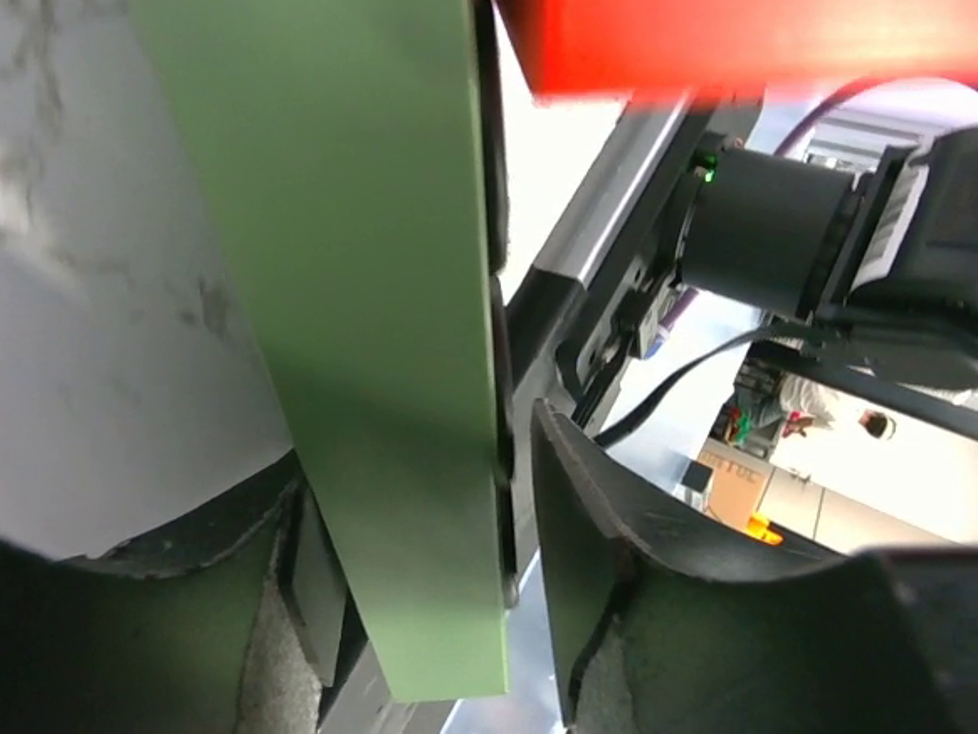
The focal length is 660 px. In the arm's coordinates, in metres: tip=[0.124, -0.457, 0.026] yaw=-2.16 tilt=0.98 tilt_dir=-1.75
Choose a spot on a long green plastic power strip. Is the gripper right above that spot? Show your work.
Long green plastic power strip: pixel (311, 49)
Where the gripper would land: (381, 388)
Gap right in the picture ≈ -0.050 m
Gap up in the picture ≈ 0.084 m
Picture right, in the arm's axes = (cos(yaw), sin(yaw)) = (cos(-2.16), sin(-2.16)) = (-0.556, -0.831)
Picture up, in the arm's axes = (-sin(yaw), cos(yaw)) = (0.831, -0.556)
Move = gap right * picture right + gap up * picture up = -0.050 * (-0.556, -0.831) + 0.084 * (0.831, -0.556) = (0.098, -0.005) m
Target = tip + move = (0.124, -0.457) + (0.098, -0.005) = (0.222, -0.462) m
Distance to move = sqrt(0.098^2 + (-0.005)^2) = 0.098 m
Lined up (within 0.02 m)? 0.098 >= 0.02, so no
